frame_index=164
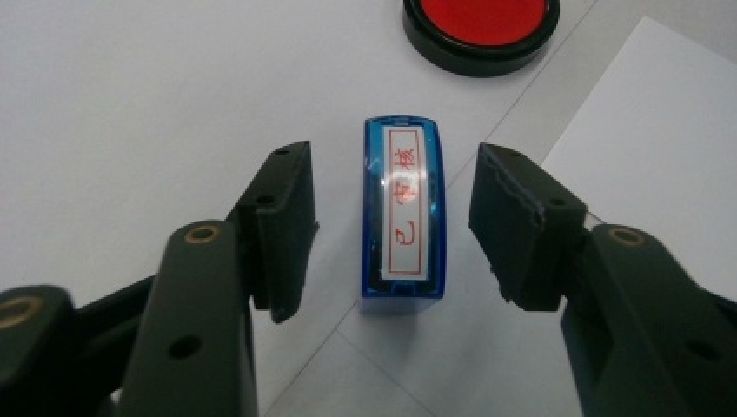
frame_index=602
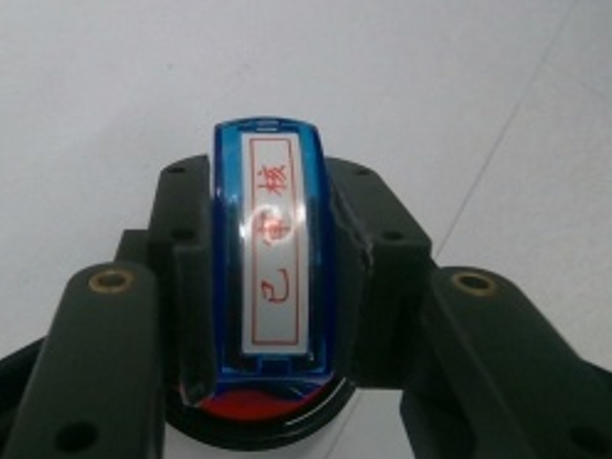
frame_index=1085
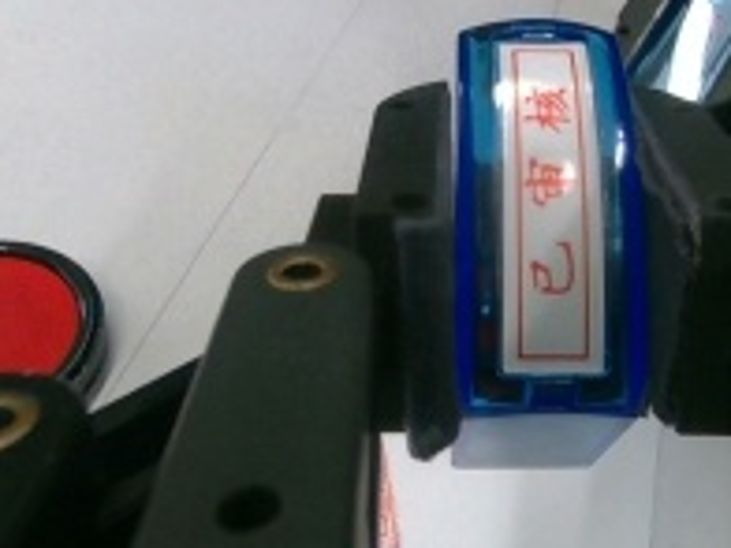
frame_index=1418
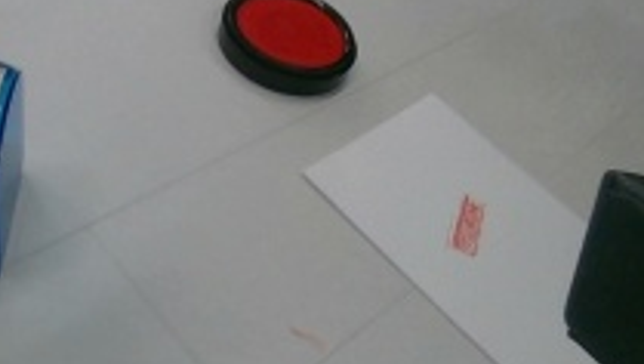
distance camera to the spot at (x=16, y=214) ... 9 inches
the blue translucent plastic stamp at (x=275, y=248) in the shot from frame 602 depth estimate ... 3 inches
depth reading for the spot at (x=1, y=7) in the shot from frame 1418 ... 12 inches
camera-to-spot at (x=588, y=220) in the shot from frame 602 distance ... 8 inches
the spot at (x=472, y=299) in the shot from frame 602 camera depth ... 3 inches
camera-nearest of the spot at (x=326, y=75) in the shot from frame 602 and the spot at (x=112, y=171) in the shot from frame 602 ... the spot at (x=112, y=171) in the shot from frame 602
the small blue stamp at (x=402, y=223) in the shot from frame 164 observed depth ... 3 inches
